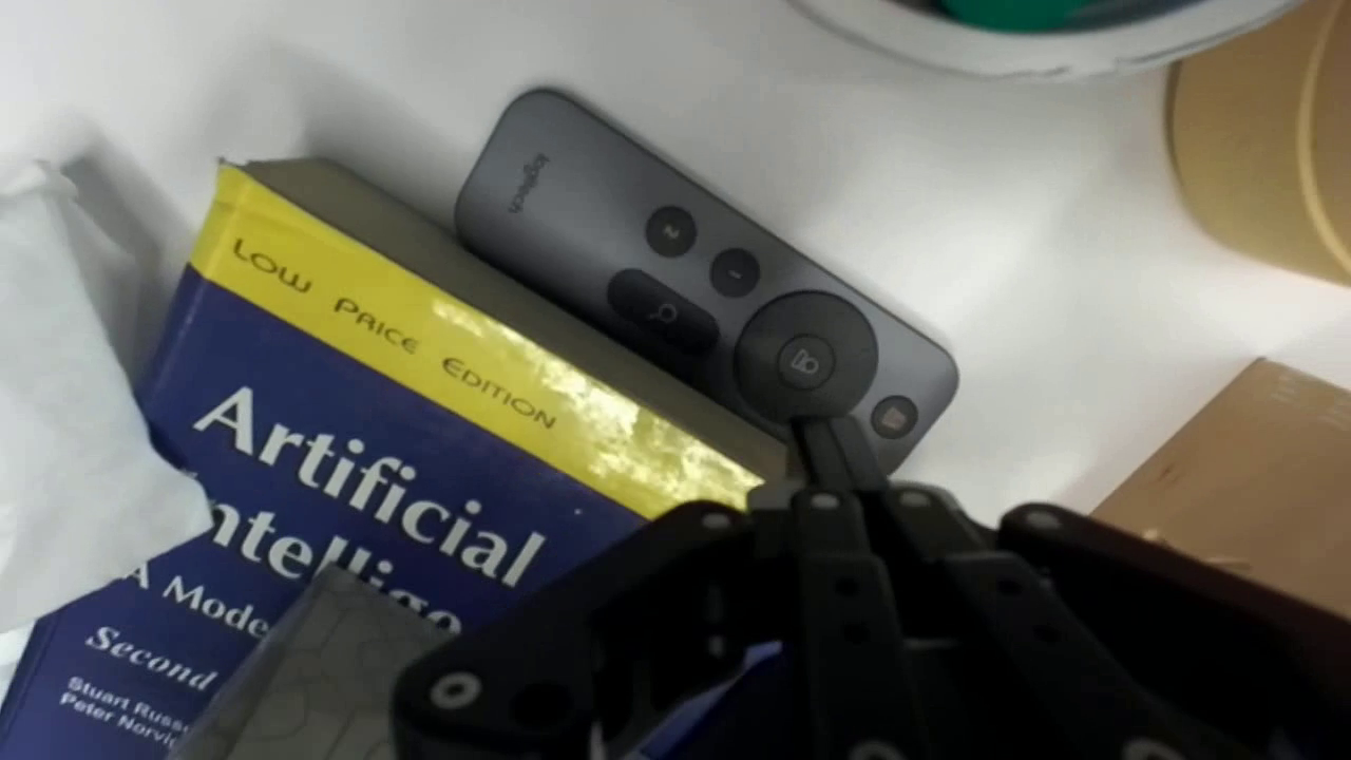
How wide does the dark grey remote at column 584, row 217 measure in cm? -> 4.5 centimetres
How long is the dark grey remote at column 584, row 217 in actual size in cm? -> 14.0 centimetres
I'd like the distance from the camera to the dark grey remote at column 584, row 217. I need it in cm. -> 19.7 centimetres
